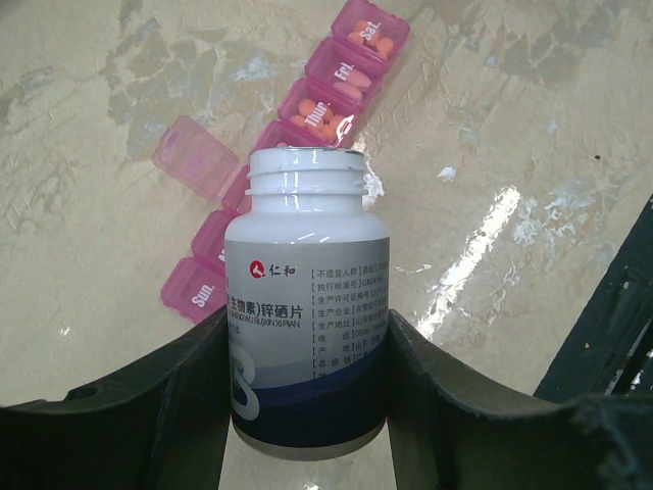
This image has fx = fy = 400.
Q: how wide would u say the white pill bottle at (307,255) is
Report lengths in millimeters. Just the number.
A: 46
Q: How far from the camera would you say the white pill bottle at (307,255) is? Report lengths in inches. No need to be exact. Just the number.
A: 4
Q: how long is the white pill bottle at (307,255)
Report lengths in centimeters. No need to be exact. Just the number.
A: 8
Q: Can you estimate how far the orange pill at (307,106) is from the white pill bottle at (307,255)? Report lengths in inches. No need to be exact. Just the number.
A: 6
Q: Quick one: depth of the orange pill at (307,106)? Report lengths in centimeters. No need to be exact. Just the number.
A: 22
